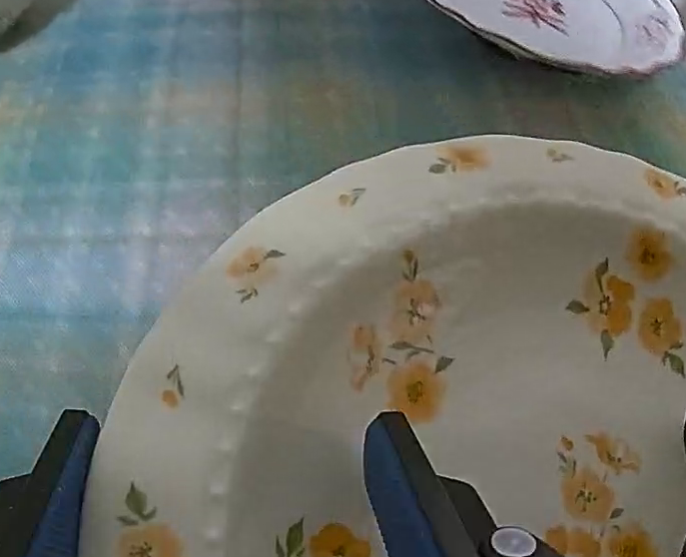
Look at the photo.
Estimate the camera's range to pixel [10, 305]. [cm]
=> 20.3
Looking at this photo, is pixel [221, 256] or pixel [616, 191] farther from where the picture was taken?
=> pixel [616, 191]
Taking 9 cm as the threshold, is the yellow-flowered plate at [505, 365] beyond it from the camera? (yes/no)
=> Yes.
how far apart the yellow-flowered plate at [505, 365] and pixel [616, 191]
[cm]
=> 5.6
Is pixel [684, 306] more than 8 cm from where the picture was taken? (yes/no)
=> Yes.
